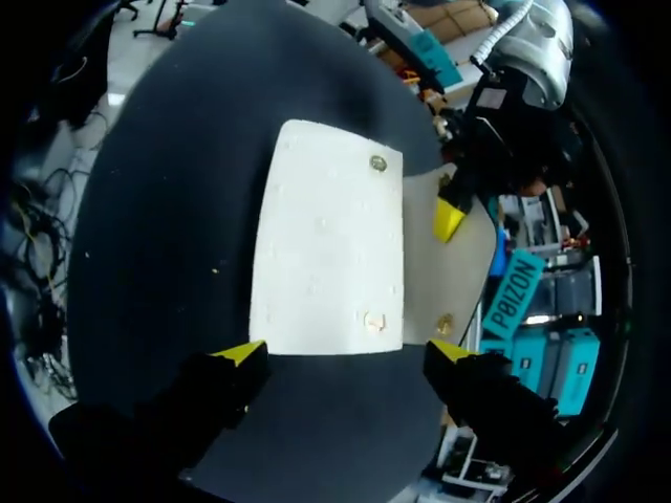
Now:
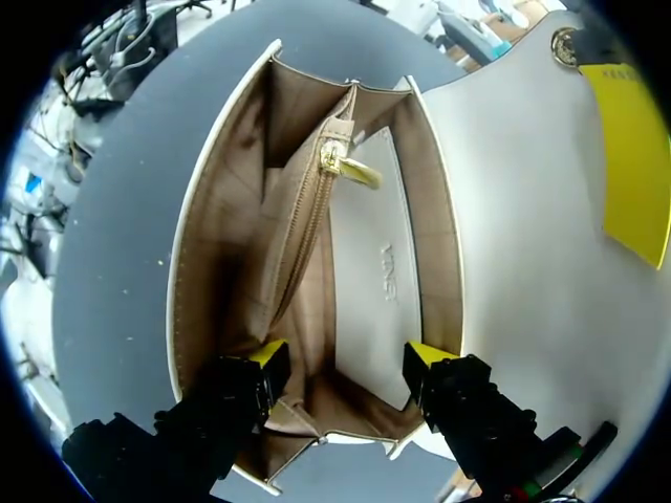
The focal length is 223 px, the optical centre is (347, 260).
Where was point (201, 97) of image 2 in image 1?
[208, 115]
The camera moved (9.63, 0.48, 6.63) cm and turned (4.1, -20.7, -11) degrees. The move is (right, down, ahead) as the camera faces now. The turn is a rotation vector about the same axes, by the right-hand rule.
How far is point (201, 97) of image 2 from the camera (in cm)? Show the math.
In image 1: (208, 115)
Lens distortion: too large to triangulate
Estimated depth ≈ 13.9 cm
